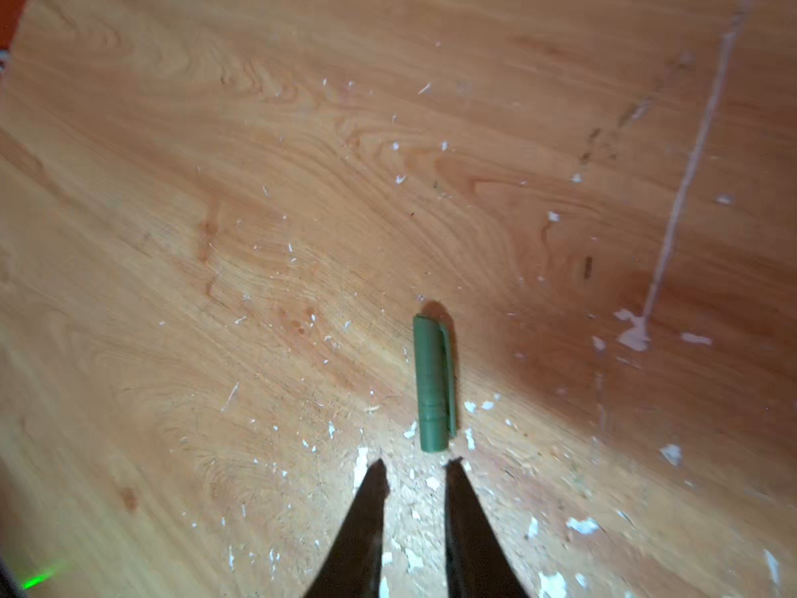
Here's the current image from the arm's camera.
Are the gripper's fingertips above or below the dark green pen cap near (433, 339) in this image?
below
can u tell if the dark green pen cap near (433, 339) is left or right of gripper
right
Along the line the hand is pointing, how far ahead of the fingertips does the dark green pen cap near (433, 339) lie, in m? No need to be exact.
0.07 m
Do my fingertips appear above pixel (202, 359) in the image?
no
